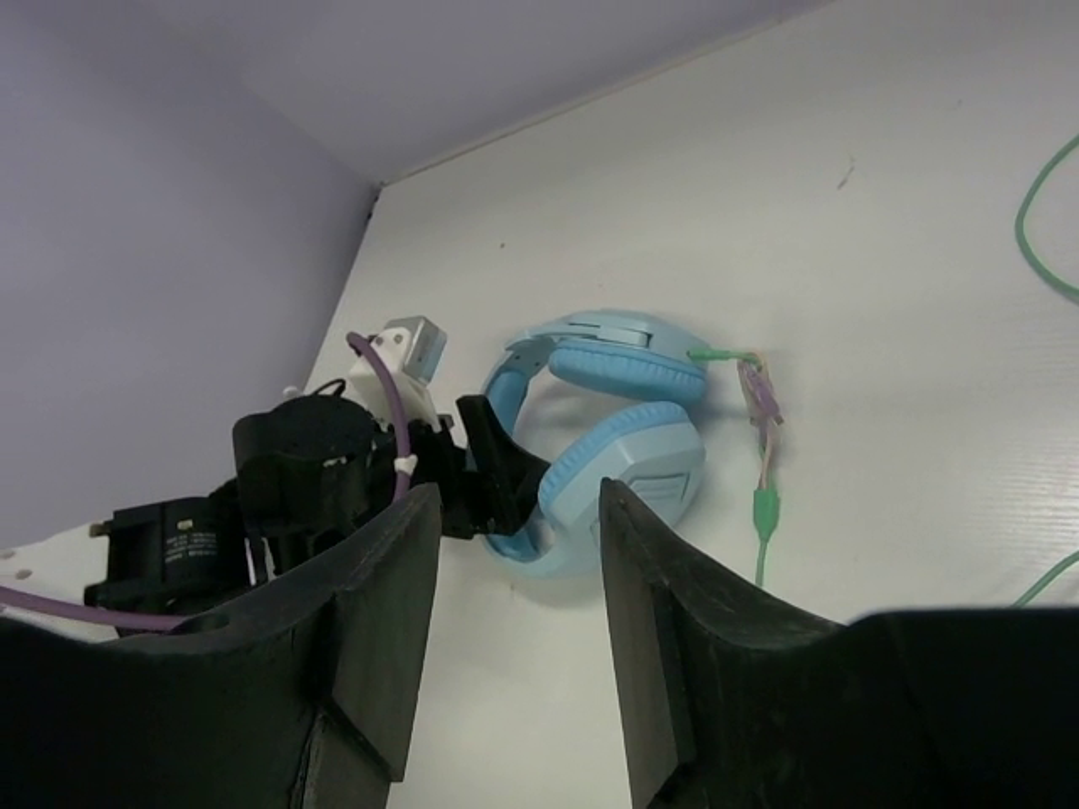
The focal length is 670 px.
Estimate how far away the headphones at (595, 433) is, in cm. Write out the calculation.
Real size ≈ 16.2 cm
Endpoints: (595, 310), (595, 567)
Size in the image = 567 − 310 = 257 px
Depth = focal length × real size / size in the image = 670 × 16.2 / 257 = 42.2 cm
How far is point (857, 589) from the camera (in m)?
0.35
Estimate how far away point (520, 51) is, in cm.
69.1
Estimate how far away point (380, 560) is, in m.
0.10
